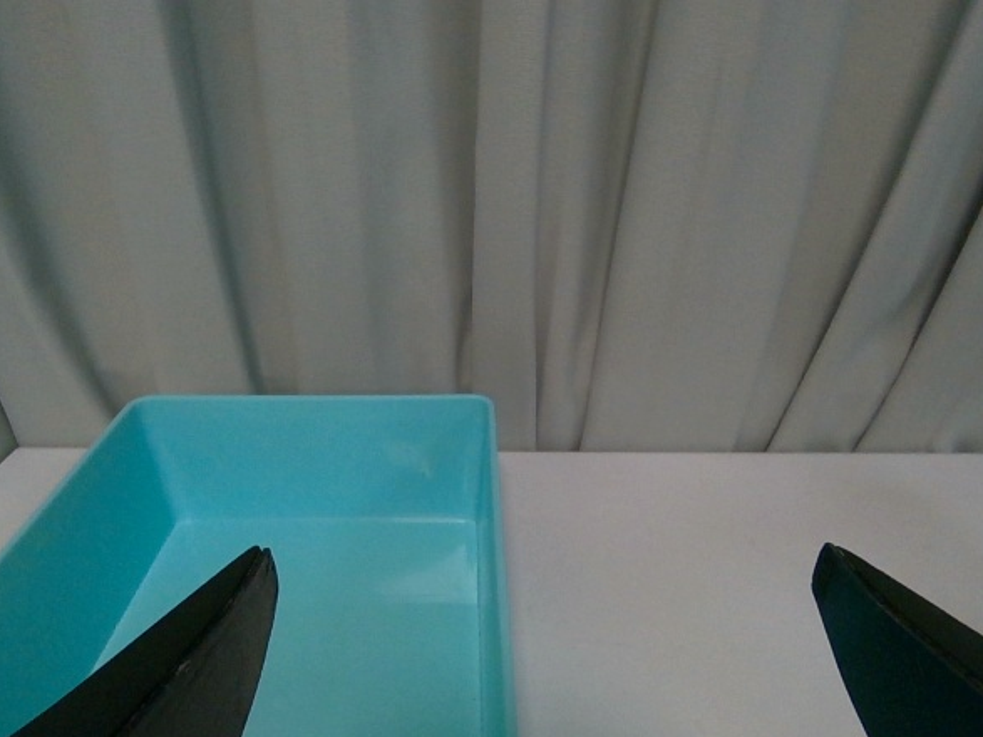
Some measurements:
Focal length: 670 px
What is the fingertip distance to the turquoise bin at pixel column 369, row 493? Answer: 386 mm
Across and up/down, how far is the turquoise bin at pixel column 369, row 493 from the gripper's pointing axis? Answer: left: 84 mm, down: 219 mm
